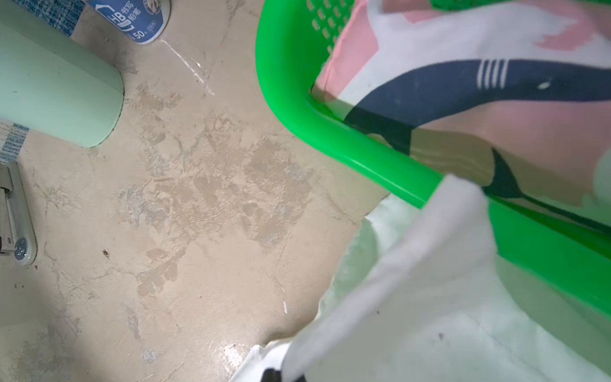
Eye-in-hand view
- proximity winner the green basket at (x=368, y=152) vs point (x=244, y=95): the green basket at (x=368, y=152)
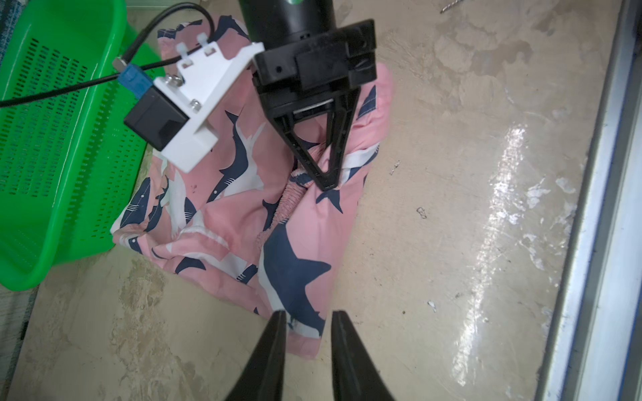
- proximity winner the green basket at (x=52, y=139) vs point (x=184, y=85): point (x=184, y=85)
